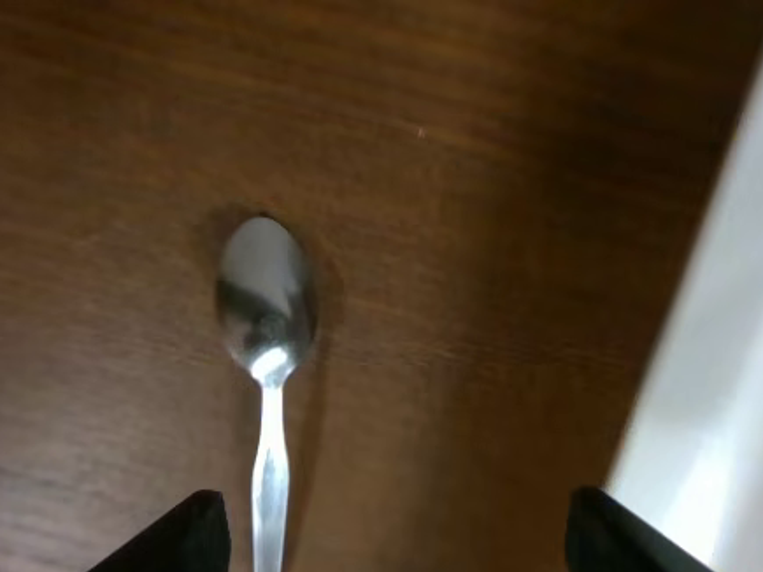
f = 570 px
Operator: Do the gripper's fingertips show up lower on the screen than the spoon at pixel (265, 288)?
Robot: Yes.
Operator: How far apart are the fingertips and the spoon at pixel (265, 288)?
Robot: About 8.6cm.
